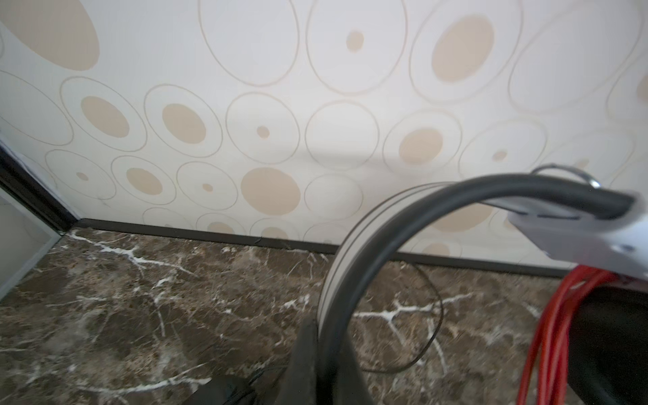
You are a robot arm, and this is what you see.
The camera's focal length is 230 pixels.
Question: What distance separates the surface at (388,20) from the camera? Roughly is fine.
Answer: 9 in.

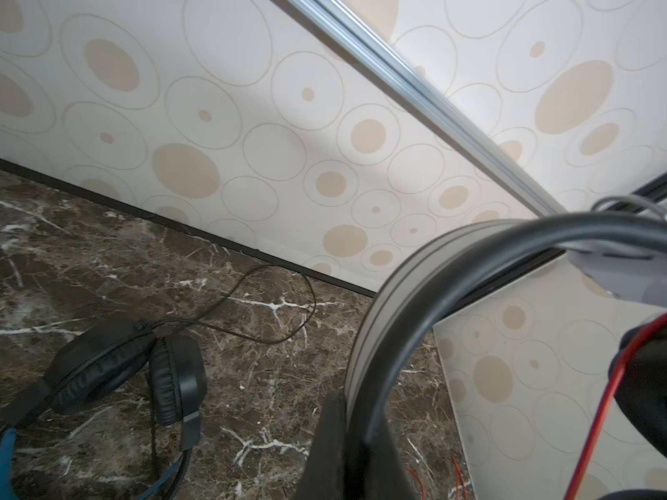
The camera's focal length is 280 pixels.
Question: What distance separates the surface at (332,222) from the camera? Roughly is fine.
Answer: 24 in.

